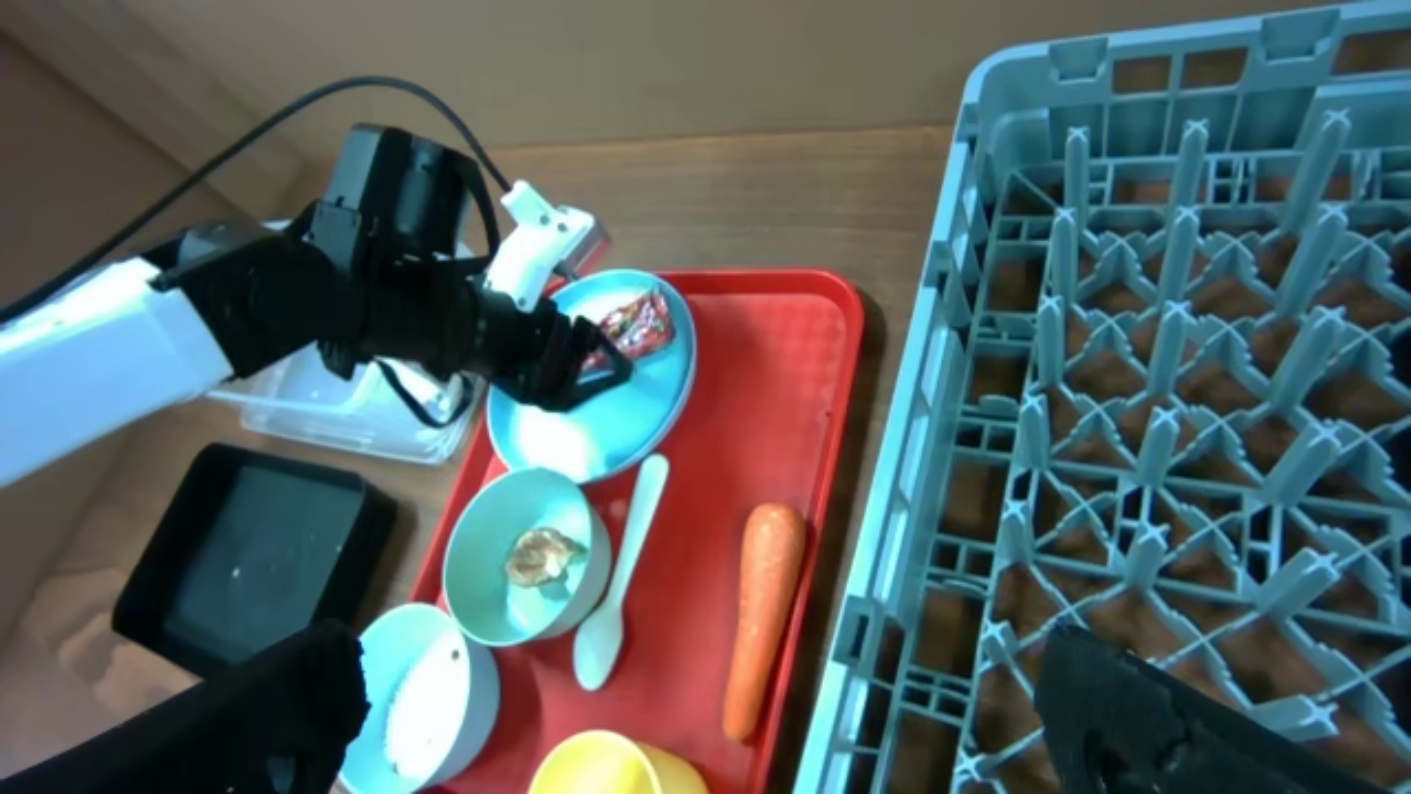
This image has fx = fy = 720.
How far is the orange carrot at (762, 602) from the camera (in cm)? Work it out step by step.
True size ≈ 12.9 cm
Edges: (735, 739), (781, 506)
Size in pixels = √((781 - 735)² + (739 - 506)²) = 237 px
Distance = focal length · true size / size in pixels = 720 · 12.9 / 237 = 39.2 cm
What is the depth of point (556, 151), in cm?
72.2
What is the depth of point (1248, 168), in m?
0.40
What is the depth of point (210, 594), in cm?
64.9
